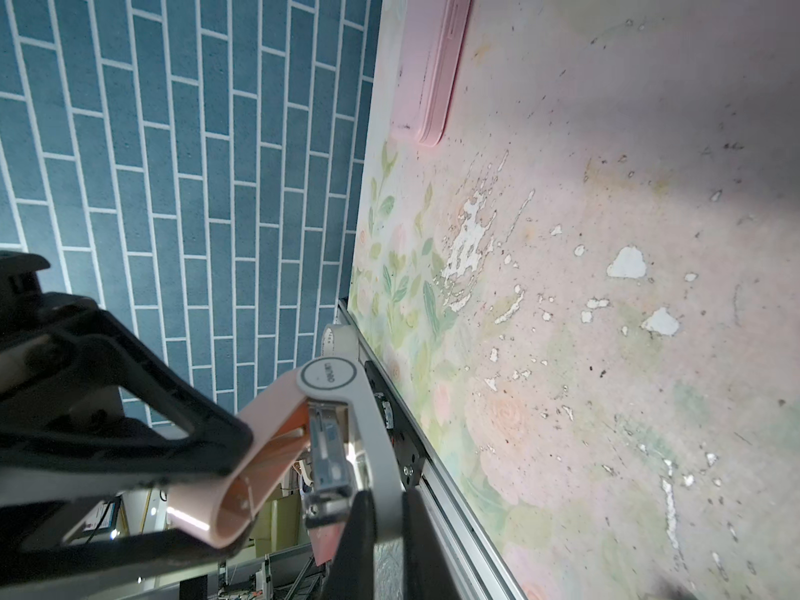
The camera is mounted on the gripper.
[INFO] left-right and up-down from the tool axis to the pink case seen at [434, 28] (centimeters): 5.3 right, then 17.1 up
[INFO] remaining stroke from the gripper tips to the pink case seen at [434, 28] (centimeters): 34.2
